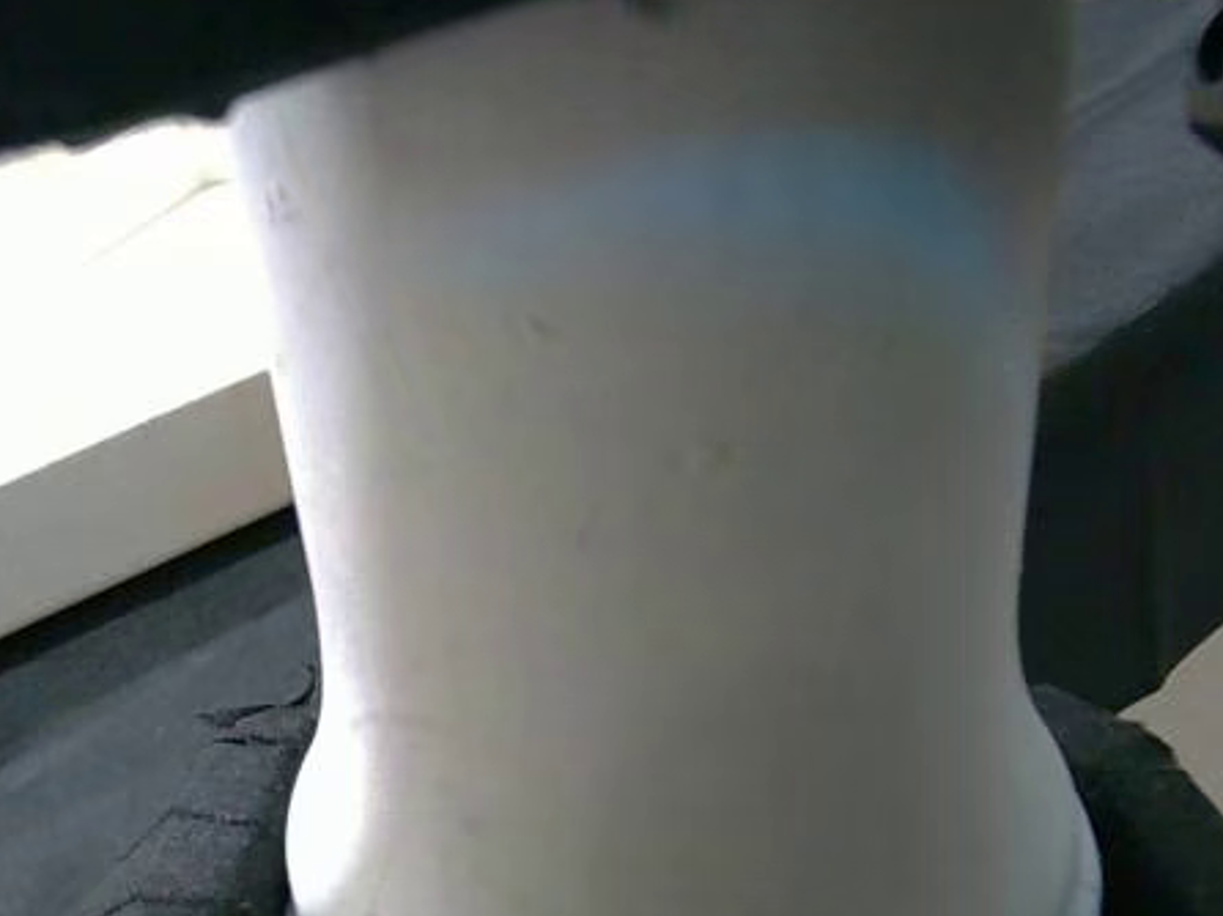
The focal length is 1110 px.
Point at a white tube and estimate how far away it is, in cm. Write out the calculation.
Location: (695, 862)
Opposite edges: (320, 632), (1014, 611)
Span in the image = sqrt((1014 - 320)^2 + (632 - 611)^2) = 694 px
Physical span: about 3.7 cm
Depth = focal length * physical span / span in the image = 1110 * 3.7 / 694 = 5.9 cm
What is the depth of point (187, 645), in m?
0.27
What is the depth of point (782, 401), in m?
0.05
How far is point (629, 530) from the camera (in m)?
0.05
